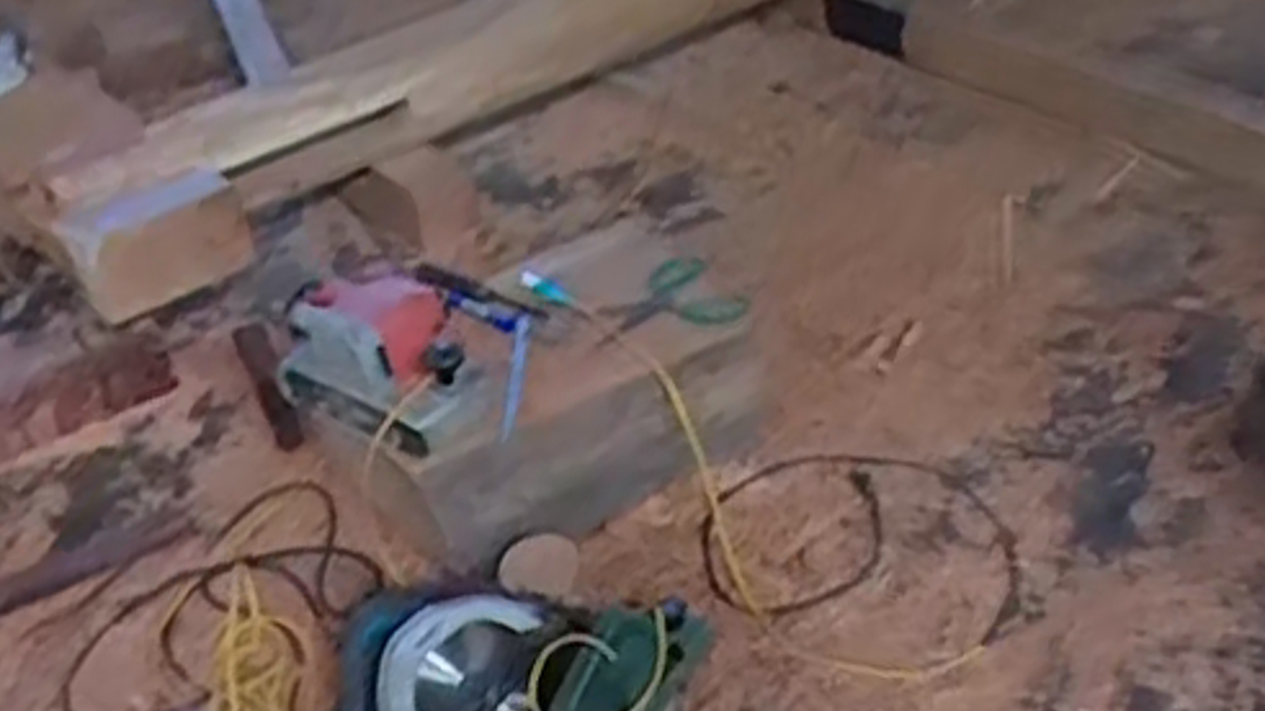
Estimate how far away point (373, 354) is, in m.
1.756
